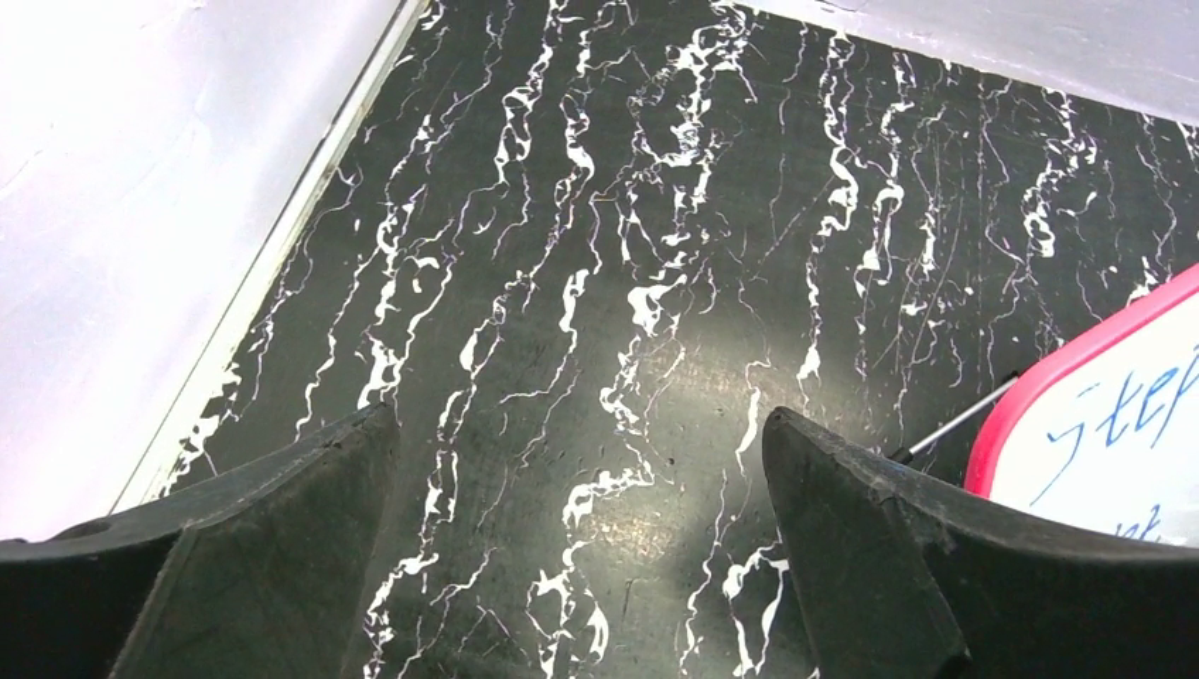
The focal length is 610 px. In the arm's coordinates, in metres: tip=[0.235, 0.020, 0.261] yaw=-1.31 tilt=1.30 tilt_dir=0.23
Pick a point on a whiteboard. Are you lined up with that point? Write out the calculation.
Whiteboard: pixel (1085, 456)
Spot straight below the gripper: (543, 539)
Error right in the picture: about 0.182 m
Error up in the picture: about 0.005 m
Picture right, in the arm's axes = (cos(yaw), sin(yaw)) = (cos(-1.31), sin(-1.31)) = (0.258, -0.966)
Picture up, in the arm's axes = (-sin(yaw), cos(yaw)) = (0.966, 0.258)
Move = error right * picture right + error up * picture up = 0.182 * (0.258, -0.966) + 0.005 * (0.966, 0.258) = (0.052, -0.175) m
New position = tip + move = (0.235, 0.020) + (0.052, -0.175) = (0.287, -0.155) m
Distance to move = sqrt(0.052^2 + (-0.175)^2) = 0.183 m
Lined up (within 0.02 m)? 0.183 >= 0.02, so no
